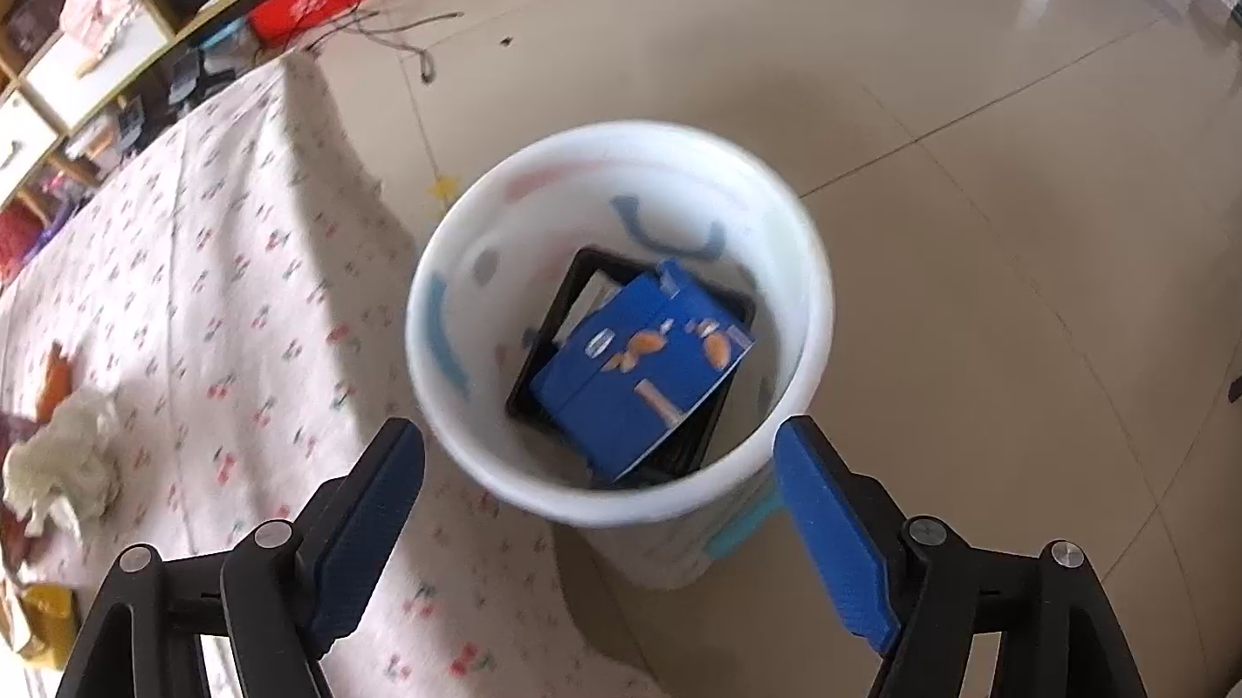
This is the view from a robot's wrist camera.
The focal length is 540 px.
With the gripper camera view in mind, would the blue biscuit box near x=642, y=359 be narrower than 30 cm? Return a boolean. true
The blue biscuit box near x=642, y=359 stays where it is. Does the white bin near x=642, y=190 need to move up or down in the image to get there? down
